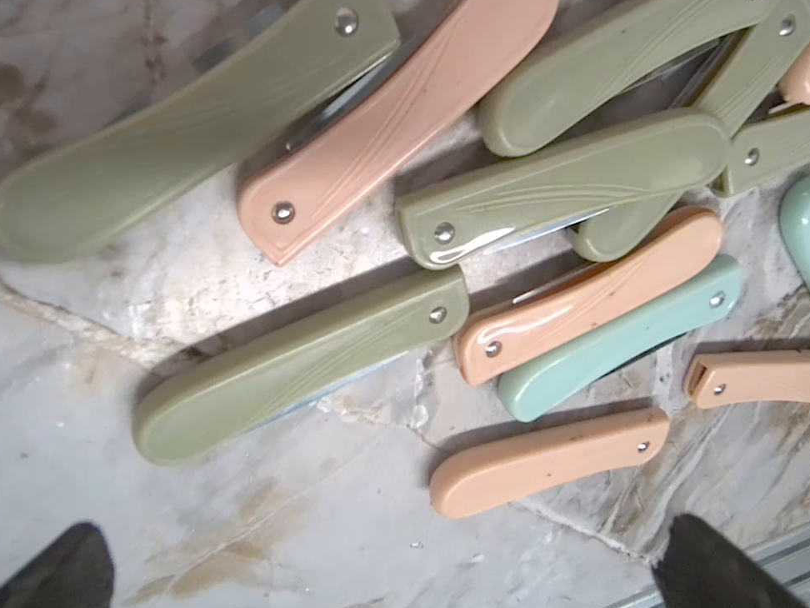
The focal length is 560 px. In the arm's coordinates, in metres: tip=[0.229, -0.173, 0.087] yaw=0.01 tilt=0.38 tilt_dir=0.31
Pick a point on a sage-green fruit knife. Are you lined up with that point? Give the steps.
Sage-green fruit knife: pixel (282, 370)
Where the gripper would land: (302, 344)
Gap right in the picture ~ -0.006 m
Gap up in the picture ~ -0.006 m
Picture right, in the arm's axes = (cos(yaw), sin(yaw)) = (cos(0.01), sin(0.01)) = (1.000, 0.010)
Picture up, in the arm's axes = (-sin(yaw), cos(yaw)) = (-0.010, 1.000)
Move = gap right * picture right + gap up * picture up = -0.006 * (1.000, 0.010) + (-0.006) * (-0.010, 1.000) = (-0.006, -0.006) m
New position = tip + move = (0.229, -0.173) + (-0.006, -0.006) = (0.223, -0.179) m
Distance to move = sqrt((-0.006)**2 + (-0.006)**2) = 0.008 m
Lined up (within 0.02 m)? 0.008 < 0.02, so yes
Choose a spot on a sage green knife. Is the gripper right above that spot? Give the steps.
Sage green knife: pixel (515, 200)
Where the gripper would land: (302, 344)
Gap right in the picture ~ 0.060 m
Gap up in the picture ~ 0.033 m
Picture right, in the arm's axes = (cos(yaw), sin(yaw)) = (cos(0.01), sin(0.01)) = (1.000, 0.010)
Picture up, in the arm's axes = (-sin(yaw), cos(yaw)) = (-0.010, 1.000)
Move = gap right * picture right + gap up * picture up = 0.060 * (1.000, 0.010) + 0.033 * (-0.010, 1.000) = (0.060, 0.034) m
New position = tip + move = (0.229, -0.173) + (0.060, 0.034) = (0.289, -0.139) m
Distance to move = sqrt(0.060**2 + 0.034**2) = 0.069 m
Lined up (within 0.02 m)? 0.069 >= 0.02, so no
